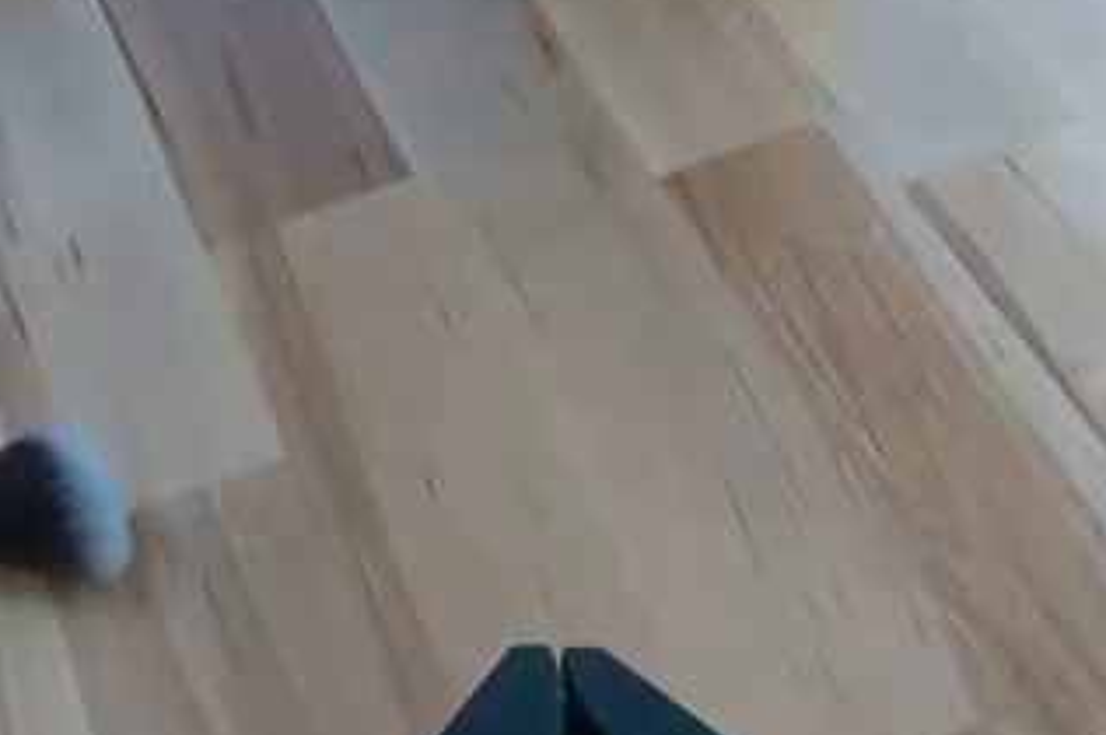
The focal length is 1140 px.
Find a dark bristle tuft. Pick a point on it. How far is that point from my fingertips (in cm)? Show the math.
Where the fingertips would meet: at (581, 690), depth ≈ 10.9 cm
Dark bristle tuft: at (36, 505), depth ≈ 17.6 cm
Ahead = object depth − fingertip depth = 17.6 − 10.9 = 6.7 cm
Right of the fingertips ≈ -7.8 cm
Down from the fingertips ≈ -1.7 cm
Total distance = √(ahead² + right² + down²) = √(6.7² + (-7.8)² + (-1.7)²) = 10.4 cm
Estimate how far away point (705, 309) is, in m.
0.208
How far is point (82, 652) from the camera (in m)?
0.176
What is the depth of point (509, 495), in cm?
19.0
